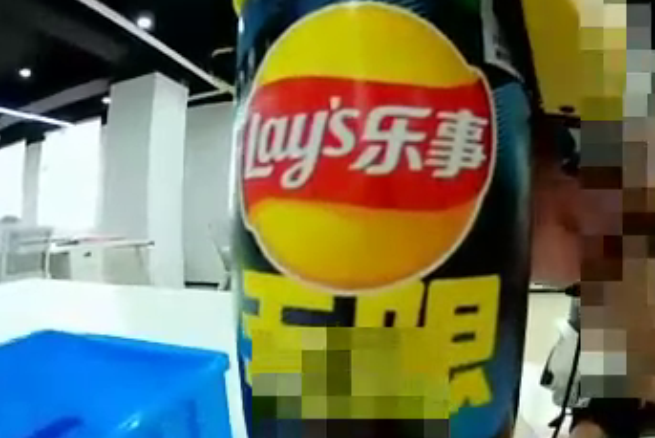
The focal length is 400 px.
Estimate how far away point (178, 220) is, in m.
4.006
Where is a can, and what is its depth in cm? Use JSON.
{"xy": [380, 182], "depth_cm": 5.4}
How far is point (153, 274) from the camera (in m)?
3.569
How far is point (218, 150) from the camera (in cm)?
463.6
